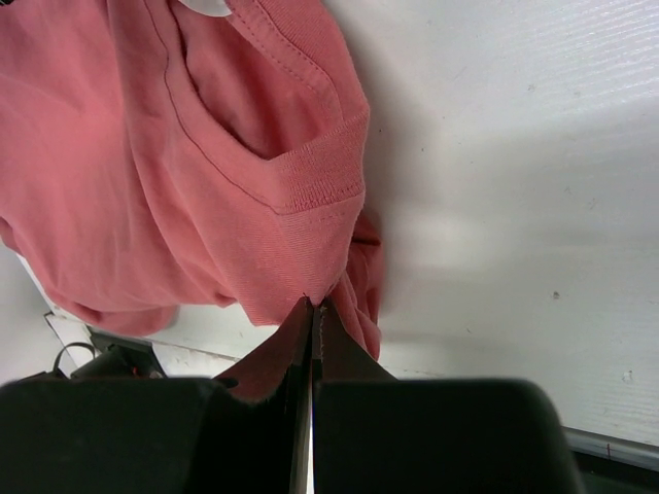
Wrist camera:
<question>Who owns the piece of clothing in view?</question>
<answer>I can't tell who owns it from the photo.</answer>
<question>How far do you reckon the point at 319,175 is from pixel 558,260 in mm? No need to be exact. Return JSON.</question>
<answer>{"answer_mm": 99}</answer>
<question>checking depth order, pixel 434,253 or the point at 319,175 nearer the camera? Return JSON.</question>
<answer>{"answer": "point at 319,175"}</answer>
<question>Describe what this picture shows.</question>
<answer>A dark two-fingered gripper is at a crumpled pinkish-red piece of fabric with stitched seams, lying on a white, slightly marked surface.</answer>
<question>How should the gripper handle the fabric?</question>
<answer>Pinch a fold of it gently but firmly and lift slowly, so it doesn't slip or get pulled out of shape.</answer>
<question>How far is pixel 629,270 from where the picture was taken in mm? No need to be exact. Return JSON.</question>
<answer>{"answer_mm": 144}</answer>
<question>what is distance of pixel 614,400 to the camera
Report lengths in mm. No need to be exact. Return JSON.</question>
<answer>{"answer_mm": 171}</answer>
